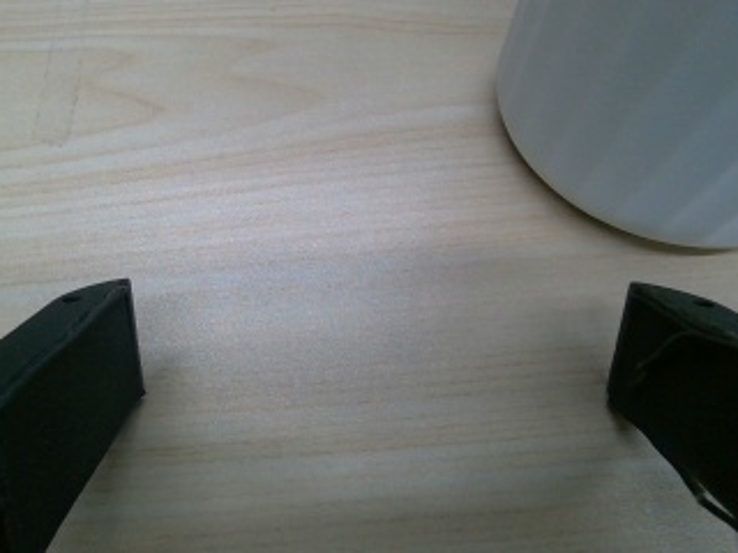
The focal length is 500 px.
Taking the spot at pixel [550, 65] as the reference, the spot at pixel [478, 116] is farther away by 3.3 centimetres.
The estimated distance from the spot at pixel [305, 517] to the spot at pixel [236, 208] is 6.8 centimetres.
Between the spot at pixel [305, 517] and the spot at pixel [492, 100], the greater distance from the camera belongs to the spot at pixel [492, 100].
